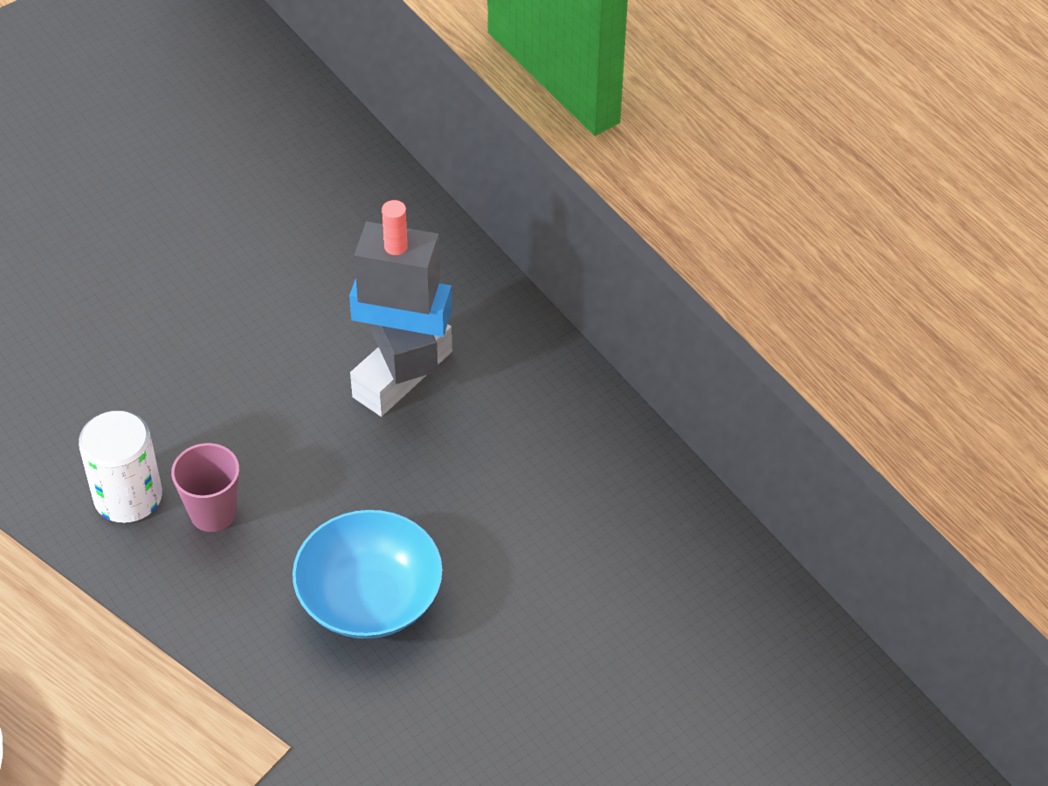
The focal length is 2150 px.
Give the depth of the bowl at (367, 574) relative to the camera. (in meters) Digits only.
2.26

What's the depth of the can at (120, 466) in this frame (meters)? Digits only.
2.22

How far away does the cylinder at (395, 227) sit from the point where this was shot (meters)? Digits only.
2.22

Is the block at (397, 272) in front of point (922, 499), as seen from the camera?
yes

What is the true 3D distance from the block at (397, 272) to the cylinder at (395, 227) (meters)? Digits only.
0.06

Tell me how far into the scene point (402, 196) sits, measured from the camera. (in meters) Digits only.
2.60

